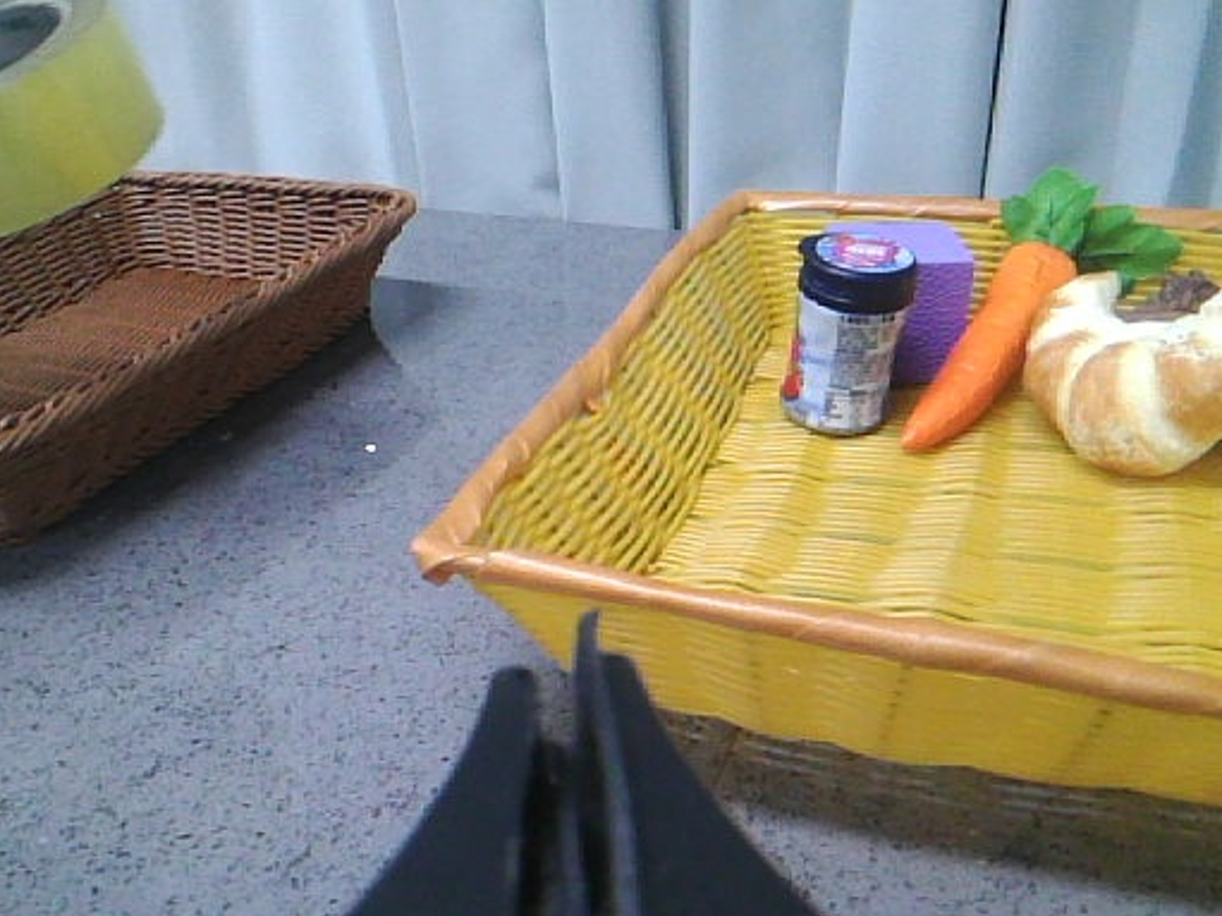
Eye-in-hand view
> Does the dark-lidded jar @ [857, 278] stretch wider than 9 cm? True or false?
false
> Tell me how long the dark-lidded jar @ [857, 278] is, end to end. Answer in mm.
Probably 86 mm.
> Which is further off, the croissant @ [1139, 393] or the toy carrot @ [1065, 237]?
Probably the toy carrot.
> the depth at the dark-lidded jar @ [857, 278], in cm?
Roughly 48.1 cm.
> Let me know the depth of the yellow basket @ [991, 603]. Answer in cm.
About 40.4 cm from the camera.
